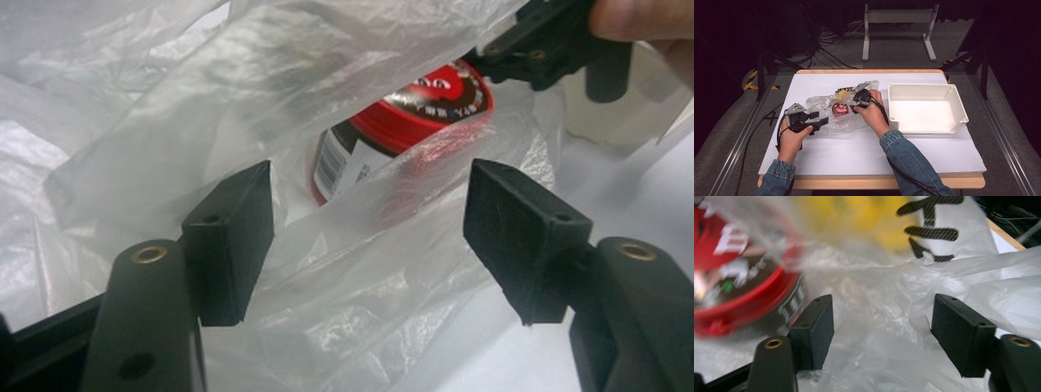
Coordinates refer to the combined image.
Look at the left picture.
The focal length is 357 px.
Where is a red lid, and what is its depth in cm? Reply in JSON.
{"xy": [425, 102], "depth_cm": 13.4}
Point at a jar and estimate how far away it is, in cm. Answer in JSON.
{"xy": [385, 140], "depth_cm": 13.8}
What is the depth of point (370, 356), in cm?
14.2
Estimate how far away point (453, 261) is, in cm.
18.0
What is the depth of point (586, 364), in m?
0.067
